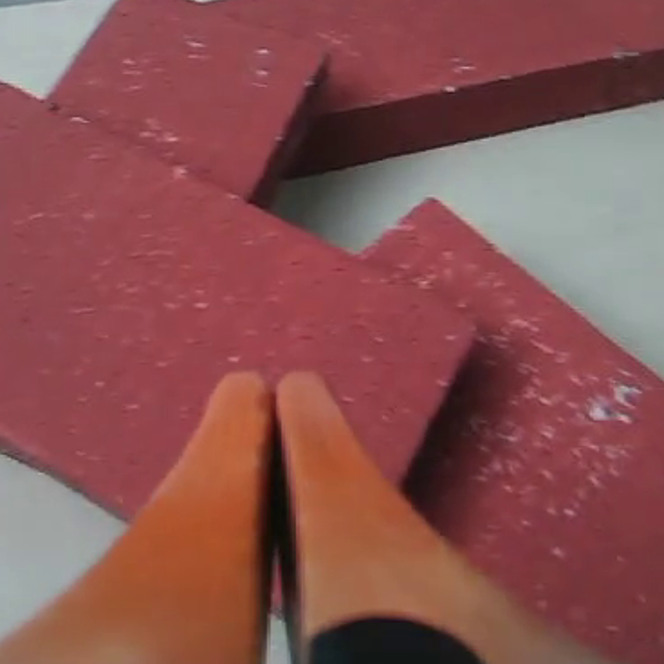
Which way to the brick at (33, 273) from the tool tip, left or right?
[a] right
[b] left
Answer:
[b]
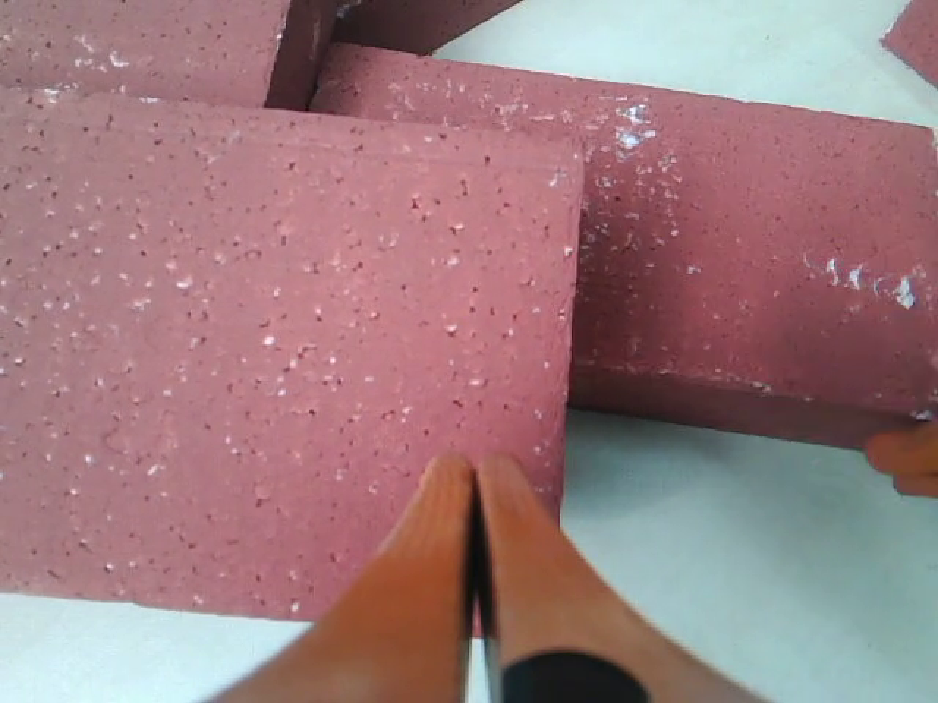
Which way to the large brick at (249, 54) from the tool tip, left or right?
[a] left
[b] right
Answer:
[a]
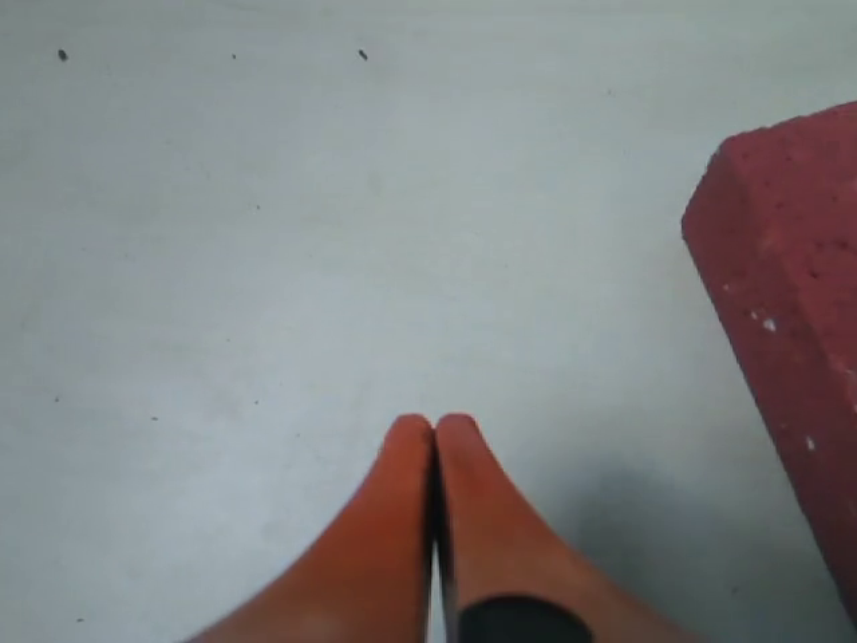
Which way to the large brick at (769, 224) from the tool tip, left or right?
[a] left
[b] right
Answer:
[b]
